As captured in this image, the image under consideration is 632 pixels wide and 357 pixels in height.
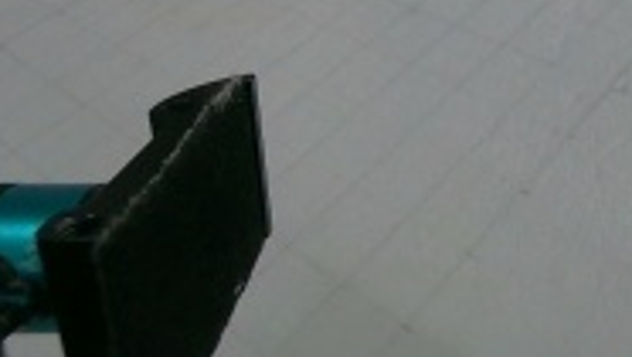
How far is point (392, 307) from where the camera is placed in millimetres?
176

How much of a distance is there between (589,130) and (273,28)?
118 mm

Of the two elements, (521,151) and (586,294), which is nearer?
(586,294)

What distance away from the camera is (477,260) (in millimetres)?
179

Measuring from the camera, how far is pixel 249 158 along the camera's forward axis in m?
0.099

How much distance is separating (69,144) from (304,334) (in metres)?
0.107

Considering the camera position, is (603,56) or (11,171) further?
(11,171)

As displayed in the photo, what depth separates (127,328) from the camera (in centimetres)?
7.2

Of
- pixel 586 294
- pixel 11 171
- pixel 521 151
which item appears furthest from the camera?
pixel 11 171

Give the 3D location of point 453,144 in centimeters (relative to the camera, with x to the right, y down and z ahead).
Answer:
(3.9, -0.9, 20.6)

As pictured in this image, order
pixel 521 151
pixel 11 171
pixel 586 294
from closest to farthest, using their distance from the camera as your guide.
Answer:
pixel 586 294 → pixel 521 151 → pixel 11 171

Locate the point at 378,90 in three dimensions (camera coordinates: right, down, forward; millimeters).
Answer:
(20, -27, 228)

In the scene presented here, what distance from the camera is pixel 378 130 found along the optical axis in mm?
217

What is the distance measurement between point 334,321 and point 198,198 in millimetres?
100

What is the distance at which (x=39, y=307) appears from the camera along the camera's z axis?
0.252 ft

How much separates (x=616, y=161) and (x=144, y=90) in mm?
151

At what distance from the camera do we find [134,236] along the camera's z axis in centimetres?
7.3

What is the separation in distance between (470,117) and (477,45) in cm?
3.4

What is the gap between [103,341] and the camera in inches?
2.77

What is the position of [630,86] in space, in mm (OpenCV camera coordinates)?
(92, -26, 205)

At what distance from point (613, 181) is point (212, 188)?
0.130m

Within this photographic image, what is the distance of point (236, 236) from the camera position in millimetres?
95
